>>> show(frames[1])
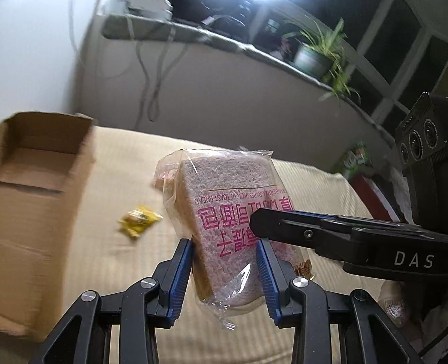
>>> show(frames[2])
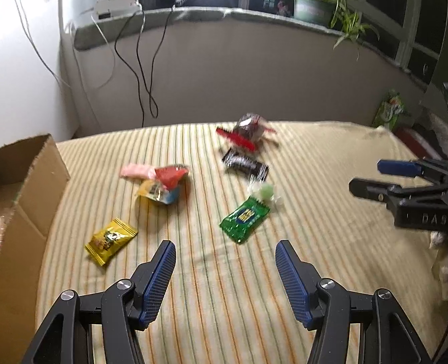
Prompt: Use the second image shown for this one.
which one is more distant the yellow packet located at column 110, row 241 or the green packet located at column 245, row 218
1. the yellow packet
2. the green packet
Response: 2.

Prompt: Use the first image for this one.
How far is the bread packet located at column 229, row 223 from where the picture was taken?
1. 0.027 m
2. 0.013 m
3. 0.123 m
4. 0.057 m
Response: 3.

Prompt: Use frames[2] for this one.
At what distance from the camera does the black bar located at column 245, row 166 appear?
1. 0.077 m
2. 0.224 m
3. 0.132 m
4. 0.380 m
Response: 2.

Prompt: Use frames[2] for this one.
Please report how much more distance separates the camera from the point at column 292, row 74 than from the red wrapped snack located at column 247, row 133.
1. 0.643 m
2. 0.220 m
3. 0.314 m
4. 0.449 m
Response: 3.

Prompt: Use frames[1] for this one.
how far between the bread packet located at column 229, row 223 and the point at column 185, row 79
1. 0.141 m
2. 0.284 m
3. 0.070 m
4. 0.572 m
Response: 4.

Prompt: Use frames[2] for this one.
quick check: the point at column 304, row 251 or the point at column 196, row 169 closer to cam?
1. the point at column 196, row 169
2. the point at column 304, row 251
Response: 2.

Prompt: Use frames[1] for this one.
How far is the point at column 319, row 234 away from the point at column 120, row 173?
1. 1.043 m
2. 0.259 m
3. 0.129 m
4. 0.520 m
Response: 2.

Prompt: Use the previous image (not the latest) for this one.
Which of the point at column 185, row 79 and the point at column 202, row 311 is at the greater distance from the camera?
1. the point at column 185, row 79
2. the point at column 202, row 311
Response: 1.

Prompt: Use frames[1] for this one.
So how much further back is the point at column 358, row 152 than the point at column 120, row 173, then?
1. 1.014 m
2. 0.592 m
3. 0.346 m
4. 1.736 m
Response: 2.

